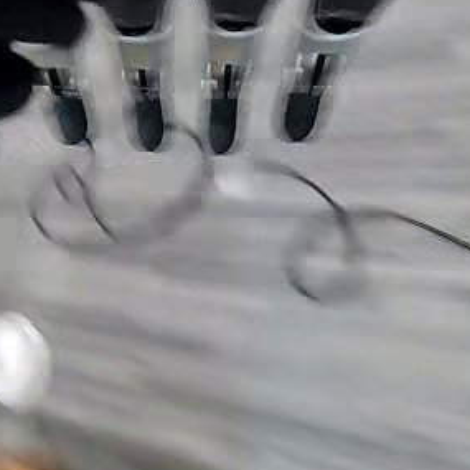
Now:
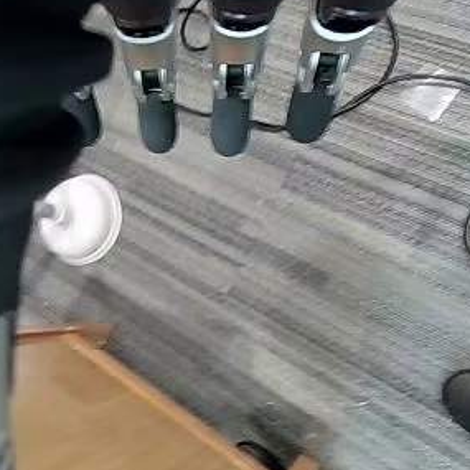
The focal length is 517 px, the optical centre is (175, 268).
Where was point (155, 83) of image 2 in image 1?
on the gripper
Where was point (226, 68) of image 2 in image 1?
on the gripper
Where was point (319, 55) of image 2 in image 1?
on the gripper
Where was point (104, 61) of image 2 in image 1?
on the gripper
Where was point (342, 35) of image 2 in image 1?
on the gripper
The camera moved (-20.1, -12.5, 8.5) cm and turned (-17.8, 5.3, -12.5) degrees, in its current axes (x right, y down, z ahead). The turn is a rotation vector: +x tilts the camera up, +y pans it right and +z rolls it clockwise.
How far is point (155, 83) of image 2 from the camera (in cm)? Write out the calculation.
Match in image 1: it moves with the camera, so can't triangulate
Estimated depth ~ 15.4 cm
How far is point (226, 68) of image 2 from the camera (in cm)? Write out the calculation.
Match in image 1: it moves with the camera, so can't triangulate
Estimated depth ~ 15.8 cm
